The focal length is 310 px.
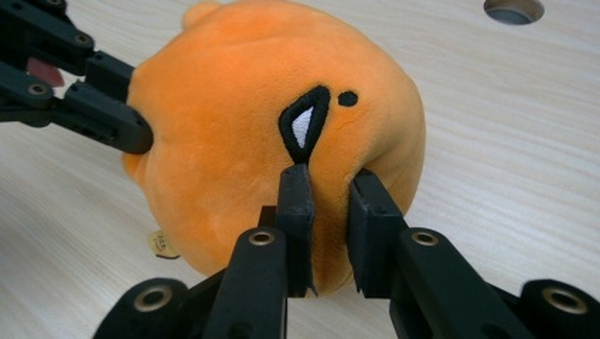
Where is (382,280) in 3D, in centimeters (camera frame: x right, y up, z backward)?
(2.2, -2.8, -7.9)

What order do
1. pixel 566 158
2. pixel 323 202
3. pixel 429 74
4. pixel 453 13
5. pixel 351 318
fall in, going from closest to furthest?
pixel 323 202, pixel 351 318, pixel 566 158, pixel 429 74, pixel 453 13

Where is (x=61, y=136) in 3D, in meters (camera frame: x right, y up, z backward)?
(-0.210, 0.030, -0.270)

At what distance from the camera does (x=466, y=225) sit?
19.2 centimetres

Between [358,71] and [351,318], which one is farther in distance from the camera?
[351,318]

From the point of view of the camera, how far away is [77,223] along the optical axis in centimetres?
22.4

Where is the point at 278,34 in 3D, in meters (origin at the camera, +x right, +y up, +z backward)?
(-0.007, 0.044, -0.099)

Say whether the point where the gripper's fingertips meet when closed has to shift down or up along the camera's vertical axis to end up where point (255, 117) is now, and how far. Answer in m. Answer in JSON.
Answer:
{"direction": "up", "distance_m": 0.025}

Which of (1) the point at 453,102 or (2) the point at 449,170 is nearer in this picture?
(2) the point at 449,170

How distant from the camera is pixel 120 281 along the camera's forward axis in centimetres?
20.0

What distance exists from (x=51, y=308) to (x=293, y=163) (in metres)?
0.21

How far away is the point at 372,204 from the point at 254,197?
41 mm

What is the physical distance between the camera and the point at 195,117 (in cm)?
10.2

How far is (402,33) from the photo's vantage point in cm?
28.4

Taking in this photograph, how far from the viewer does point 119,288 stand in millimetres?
198

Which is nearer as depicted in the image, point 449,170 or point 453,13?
point 449,170

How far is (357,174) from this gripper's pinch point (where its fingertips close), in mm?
20

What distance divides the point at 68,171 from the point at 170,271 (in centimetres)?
13.3

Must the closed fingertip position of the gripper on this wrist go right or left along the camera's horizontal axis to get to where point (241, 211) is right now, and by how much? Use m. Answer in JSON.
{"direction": "left", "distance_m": 0.028}

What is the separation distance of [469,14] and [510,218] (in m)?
0.20

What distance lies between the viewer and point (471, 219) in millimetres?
194

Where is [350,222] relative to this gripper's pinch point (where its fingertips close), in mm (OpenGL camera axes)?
(6, -7, 20)

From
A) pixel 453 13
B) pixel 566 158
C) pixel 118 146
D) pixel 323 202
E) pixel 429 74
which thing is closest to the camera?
pixel 323 202

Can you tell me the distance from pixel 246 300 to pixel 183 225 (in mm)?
67

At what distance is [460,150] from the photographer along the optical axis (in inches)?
8.59

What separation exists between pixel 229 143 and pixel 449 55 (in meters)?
0.24

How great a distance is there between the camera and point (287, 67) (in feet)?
0.31
